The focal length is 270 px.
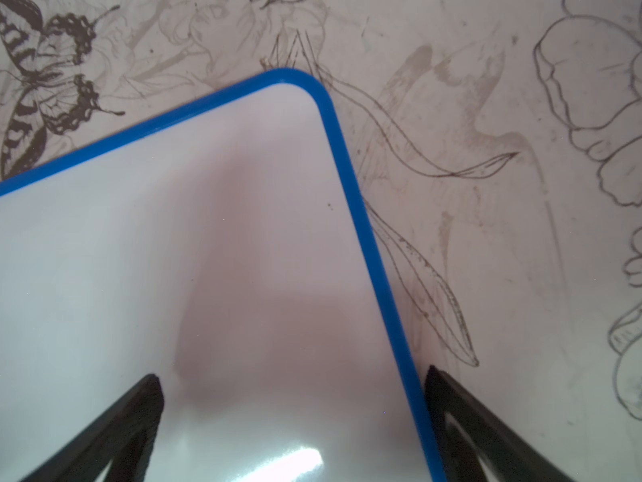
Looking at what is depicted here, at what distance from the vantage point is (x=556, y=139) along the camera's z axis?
104 millimetres

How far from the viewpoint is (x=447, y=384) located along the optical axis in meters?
0.09

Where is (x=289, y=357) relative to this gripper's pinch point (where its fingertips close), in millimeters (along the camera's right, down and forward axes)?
(-3, -7, 10)

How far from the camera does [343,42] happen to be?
107 mm

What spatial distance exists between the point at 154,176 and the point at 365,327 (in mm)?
104

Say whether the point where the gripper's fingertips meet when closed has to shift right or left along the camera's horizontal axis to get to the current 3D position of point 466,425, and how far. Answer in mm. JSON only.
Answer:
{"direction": "right", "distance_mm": 49}

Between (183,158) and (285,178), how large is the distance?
0.04 metres

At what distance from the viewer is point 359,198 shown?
105 mm

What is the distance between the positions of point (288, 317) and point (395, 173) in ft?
0.22

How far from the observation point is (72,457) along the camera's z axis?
56mm

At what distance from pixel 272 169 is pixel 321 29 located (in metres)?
0.06

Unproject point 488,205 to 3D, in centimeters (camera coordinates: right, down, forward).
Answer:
(5.9, -1.2, 10.4)

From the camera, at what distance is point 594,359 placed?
0.337ft

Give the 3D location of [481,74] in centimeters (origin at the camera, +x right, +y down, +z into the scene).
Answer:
(5.8, -5.7, 10.5)

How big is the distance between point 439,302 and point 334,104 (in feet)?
0.26

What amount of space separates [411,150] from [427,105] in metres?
0.02

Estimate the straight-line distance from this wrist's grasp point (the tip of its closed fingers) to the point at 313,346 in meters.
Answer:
0.02

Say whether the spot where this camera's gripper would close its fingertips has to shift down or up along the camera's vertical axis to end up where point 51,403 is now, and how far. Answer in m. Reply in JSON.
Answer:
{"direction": "down", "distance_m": 0.017}

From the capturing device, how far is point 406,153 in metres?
0.10

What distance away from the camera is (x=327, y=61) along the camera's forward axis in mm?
107

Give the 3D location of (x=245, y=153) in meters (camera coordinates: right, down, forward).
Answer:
(-0.031, -0.033, 0.107)

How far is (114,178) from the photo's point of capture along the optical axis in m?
0.11
